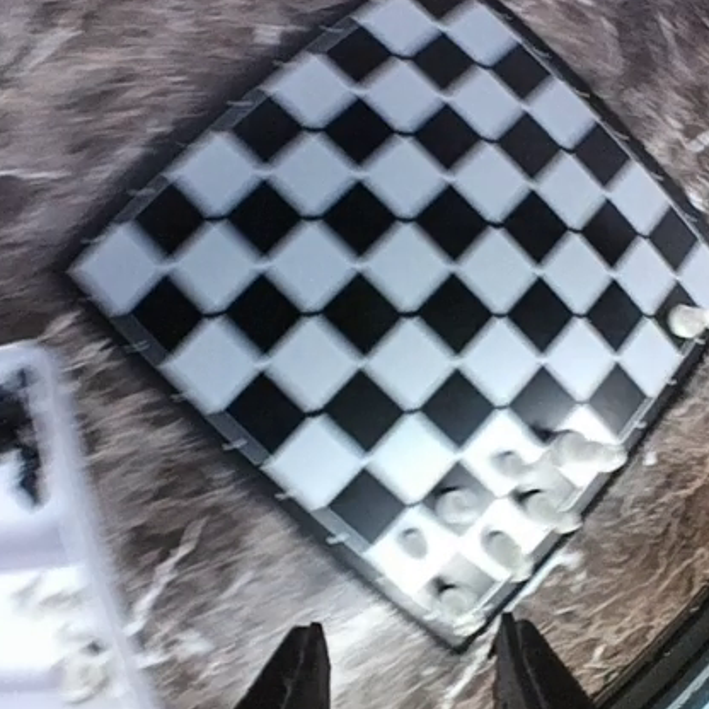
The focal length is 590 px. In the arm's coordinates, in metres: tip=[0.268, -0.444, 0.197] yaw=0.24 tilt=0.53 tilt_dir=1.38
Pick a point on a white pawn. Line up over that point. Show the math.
White pawn: pixel (687, 319)
Going straight down, the gripper lands at: (321, 478)
Offset right in the picture ≈ 0.198 m
Offset up in the picture ≈ 0.073 m
Picture right, in the arm's axes = (cos(yaw), sin(yaw)) = (cos(0.24), sin(0.24)) = (0.971, 0.238)
Picture up, in the arm's axes = (-sin(yaw), cos(yaw)) = (-0.238, 0.971)
Move = offset right × picture right + offset up × picture up = 0.198 × (0.971, 0.238) + 0.073 × (-0.238, 0.971) = (0.175, 0.118) m
Goal = tip + move = (0.268, -0.444) + (0.175, 0.118) = (0.443, -0.326) m
Length of the move = √(0.175² + 0.118²) = 0.211 m
Lined up to begin with (within 0.02 m)? 0.211 ≥ 0.02, so no
